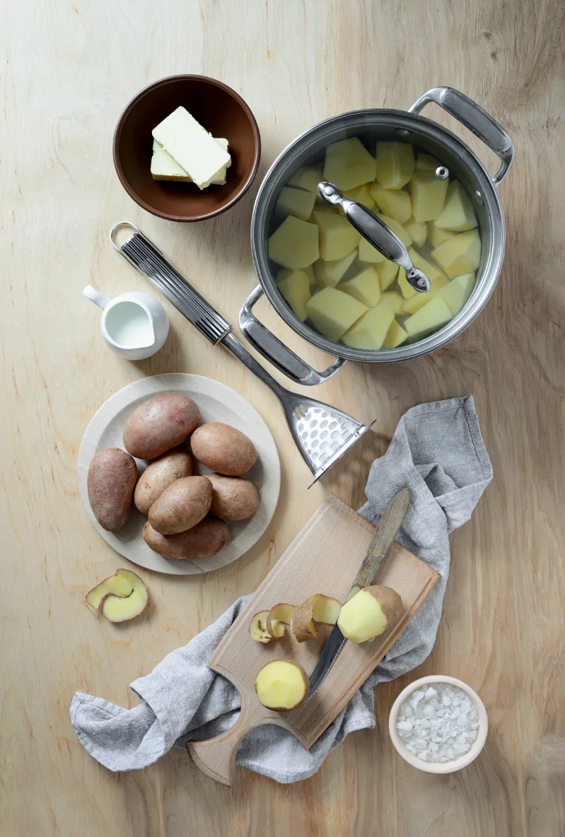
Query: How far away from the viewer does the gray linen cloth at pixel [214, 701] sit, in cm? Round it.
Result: 92
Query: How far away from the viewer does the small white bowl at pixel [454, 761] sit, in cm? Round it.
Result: 91
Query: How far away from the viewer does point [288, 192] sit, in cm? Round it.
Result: 79
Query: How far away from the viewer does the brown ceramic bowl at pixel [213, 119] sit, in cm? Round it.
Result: 89
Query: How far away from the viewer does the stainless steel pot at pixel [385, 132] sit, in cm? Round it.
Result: 79
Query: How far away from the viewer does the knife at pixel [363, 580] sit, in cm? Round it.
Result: 90
